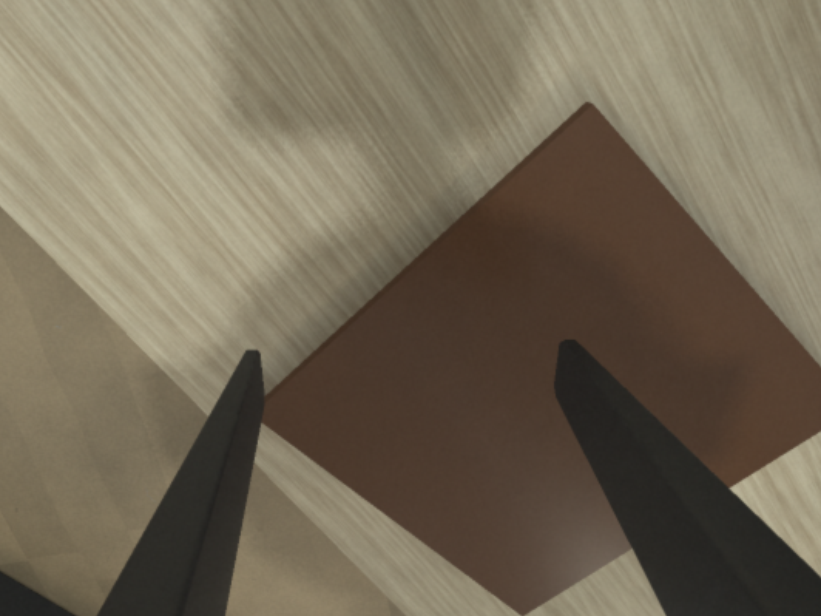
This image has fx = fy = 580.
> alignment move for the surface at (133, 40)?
left: 5.3cm, up: 5.8cm
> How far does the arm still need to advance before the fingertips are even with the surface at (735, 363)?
1.9cm
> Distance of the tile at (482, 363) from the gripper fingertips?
3.0cm
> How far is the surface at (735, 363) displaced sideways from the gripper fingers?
right: 7.7cm
